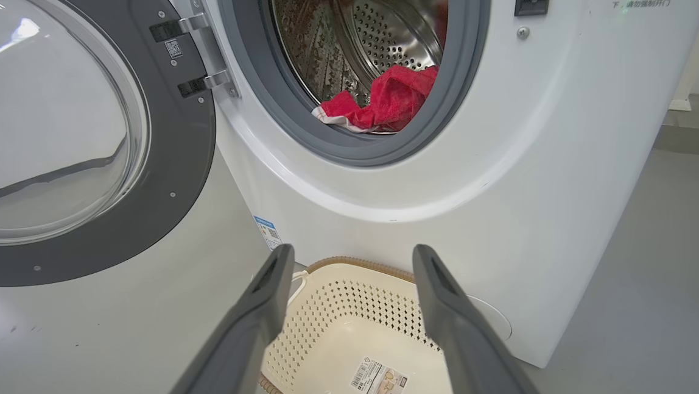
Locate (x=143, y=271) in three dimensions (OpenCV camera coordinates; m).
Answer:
(-0.560, 0.202, 0.787)

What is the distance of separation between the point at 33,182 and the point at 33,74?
12.8 cm

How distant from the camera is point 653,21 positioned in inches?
6.71

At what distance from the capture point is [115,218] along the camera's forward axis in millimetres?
407

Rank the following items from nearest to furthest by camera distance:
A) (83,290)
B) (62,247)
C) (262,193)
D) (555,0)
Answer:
(555,0)
(62,247)
(262,193)
(83,290)

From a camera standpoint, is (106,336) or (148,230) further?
(106,336)

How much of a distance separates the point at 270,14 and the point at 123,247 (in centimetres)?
40.5

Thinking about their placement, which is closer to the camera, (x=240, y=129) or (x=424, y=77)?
(x=424, y=77)

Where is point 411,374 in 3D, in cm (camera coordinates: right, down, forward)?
(9.4, 26.6, 44.0)

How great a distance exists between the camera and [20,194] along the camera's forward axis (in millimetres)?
340

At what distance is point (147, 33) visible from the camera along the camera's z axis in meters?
0.368

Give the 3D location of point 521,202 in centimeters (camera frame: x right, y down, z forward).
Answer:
(16.3, 0.5, 28.4)

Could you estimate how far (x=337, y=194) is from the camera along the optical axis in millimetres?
470

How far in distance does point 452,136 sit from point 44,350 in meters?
0.951

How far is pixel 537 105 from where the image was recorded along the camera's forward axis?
9.48 inches

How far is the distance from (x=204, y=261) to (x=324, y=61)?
0.574m

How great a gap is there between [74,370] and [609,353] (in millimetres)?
961

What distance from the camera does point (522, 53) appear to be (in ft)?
0.766

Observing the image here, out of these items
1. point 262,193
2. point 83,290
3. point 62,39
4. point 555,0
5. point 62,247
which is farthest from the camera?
point 83,290

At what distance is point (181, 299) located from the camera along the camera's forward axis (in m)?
0.673

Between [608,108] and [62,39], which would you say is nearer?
[608,108]

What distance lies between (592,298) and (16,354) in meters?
1.207

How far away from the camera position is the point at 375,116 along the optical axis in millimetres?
429
